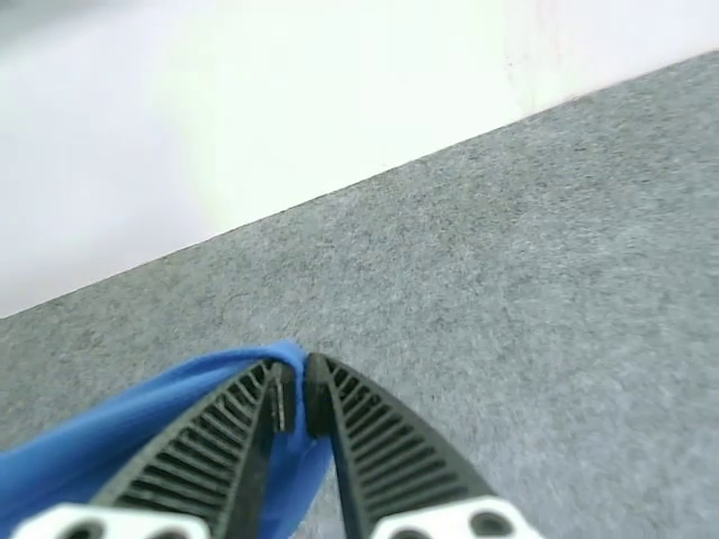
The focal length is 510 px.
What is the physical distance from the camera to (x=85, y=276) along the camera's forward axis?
1.619 feet

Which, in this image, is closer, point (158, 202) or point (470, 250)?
point (470, 250)

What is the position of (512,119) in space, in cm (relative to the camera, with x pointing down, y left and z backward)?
(-13.2, -14.7, -47.0)

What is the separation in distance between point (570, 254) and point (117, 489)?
1.119 feet

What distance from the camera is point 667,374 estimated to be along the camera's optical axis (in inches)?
11.73

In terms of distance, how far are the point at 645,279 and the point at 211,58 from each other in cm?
34.2

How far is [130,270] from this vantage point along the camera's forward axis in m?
0.49

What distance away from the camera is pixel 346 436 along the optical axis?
98 millimetres

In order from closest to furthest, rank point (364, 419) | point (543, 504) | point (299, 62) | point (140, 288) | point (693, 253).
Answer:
point (364, 419) < point (543, 504) < point (693, 253) < point (299, 62) < point (140, 288)

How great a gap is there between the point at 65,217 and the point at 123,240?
50 millimetres

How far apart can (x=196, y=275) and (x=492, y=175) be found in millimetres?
270

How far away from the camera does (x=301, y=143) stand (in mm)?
446

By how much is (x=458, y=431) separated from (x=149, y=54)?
0.34 metres

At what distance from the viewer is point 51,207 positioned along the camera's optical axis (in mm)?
442

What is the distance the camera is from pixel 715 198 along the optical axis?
355 mm

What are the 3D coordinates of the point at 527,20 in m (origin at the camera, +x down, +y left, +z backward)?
(-0.199, -0.143, -0.419)

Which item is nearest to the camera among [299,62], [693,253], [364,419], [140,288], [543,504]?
[364,419]

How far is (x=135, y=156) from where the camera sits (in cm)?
42.4

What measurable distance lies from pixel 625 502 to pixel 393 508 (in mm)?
248

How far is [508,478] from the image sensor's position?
28.9 cm

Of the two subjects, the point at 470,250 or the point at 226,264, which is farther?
the point at 226,264

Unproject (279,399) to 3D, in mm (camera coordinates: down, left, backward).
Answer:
(31, 16, -115)
